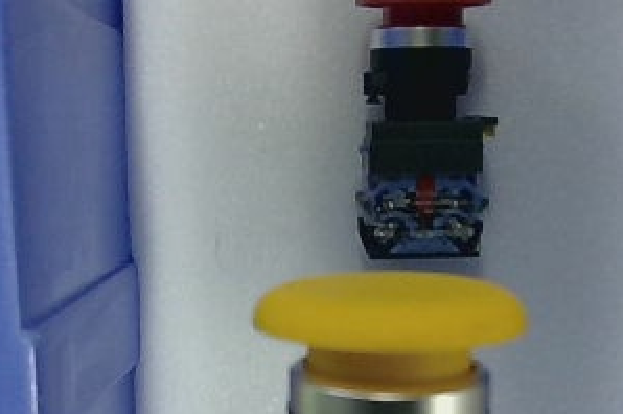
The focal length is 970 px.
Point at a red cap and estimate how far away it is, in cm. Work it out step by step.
Pixel: (414, 5)
Edges: (358, 5), (483, 5)
Size in pixels = 483 - 358 = 125 px
Physical size ≈ 3.5 cm
Depth = focal length * physical size / size in pixels = 970 * 3.5 / 125 = 27.2 cm
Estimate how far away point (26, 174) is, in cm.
21.0
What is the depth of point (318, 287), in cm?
15.2
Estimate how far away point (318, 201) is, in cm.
30.6
